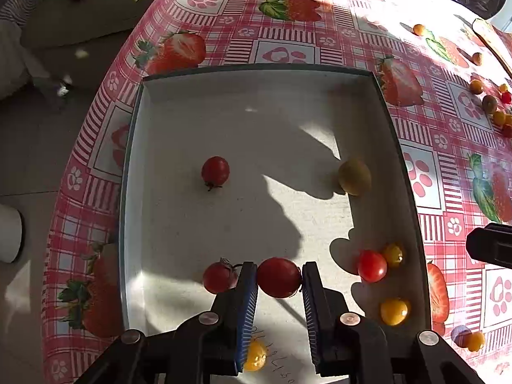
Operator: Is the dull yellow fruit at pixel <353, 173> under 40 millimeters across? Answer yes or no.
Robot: Yes.
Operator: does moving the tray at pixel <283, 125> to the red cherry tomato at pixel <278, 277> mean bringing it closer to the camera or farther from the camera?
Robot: Closer.
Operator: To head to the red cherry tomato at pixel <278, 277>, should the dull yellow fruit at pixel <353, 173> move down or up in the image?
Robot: Down.
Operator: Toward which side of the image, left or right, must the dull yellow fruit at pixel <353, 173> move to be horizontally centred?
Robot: Left.
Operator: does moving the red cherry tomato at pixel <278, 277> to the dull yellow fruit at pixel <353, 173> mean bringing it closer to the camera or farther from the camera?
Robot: Farther.
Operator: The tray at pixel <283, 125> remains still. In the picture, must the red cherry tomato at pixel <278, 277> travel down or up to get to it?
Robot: Up.
